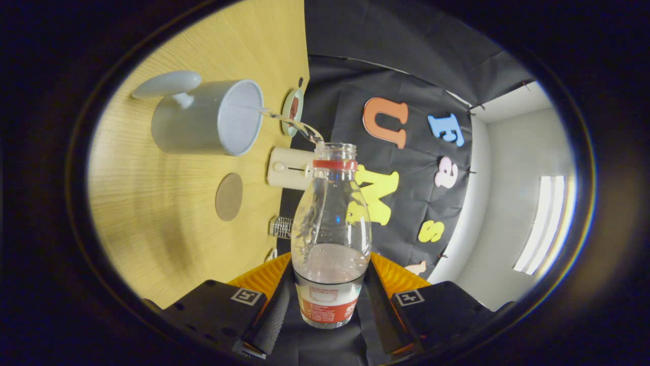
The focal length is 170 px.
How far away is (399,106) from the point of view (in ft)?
2.786

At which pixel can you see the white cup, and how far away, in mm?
(208, 118), 78 mm

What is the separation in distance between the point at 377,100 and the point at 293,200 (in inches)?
31.68

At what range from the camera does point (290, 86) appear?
45.8 centimetres

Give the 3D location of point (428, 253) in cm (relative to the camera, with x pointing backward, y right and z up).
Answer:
(-111.4, 81.9, -61.4)

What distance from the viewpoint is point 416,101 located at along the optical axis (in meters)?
0.857

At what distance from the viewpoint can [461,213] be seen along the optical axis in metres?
1.123

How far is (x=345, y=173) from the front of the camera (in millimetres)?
106

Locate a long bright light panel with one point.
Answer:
(546, 223)

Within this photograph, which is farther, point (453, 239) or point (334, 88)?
point (453, 239)

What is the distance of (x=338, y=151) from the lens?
0.102m

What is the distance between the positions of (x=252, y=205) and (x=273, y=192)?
185 mm

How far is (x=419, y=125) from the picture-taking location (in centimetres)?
89.6

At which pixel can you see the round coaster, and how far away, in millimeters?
[229,196], 283 millimeters

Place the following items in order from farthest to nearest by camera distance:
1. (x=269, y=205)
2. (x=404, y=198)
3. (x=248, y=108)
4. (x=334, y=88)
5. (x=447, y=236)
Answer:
1. (x=447, y=236)
2. (x=404, y=198)
3. (x=334, y=88)
4. (x=269, y=205)
5. (x=248, y=108)

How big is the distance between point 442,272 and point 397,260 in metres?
0.822

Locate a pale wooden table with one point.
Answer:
(167,213)

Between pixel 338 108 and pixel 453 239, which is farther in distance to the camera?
pixel 453 239

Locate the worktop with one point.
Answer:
(167, 238)

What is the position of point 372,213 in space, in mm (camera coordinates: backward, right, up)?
(-935, 246, -164)

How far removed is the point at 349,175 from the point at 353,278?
0.271 feet

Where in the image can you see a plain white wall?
(513, 168)

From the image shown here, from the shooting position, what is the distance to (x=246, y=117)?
12.5cm
